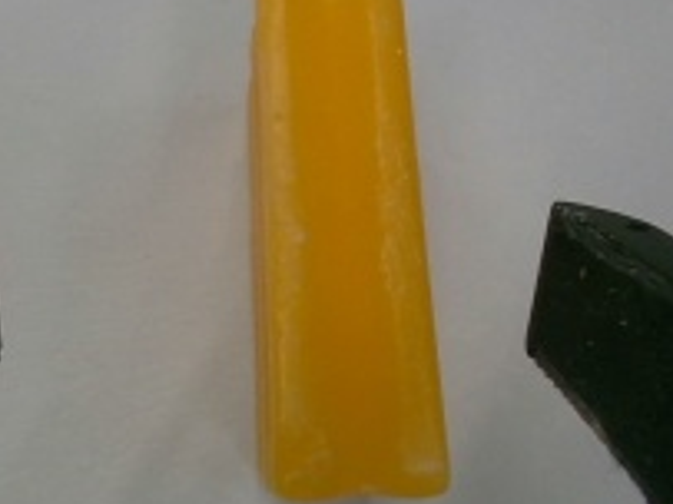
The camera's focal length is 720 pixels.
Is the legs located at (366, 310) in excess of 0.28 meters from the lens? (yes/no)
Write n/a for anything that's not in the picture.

n/a

Point (429, 306) is how far from the camera in metres? Round it.

0.13

depth check: point (280, 240) vs point (187, 121), which is farther

point (187, 121)

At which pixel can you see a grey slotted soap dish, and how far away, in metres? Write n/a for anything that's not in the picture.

n/a

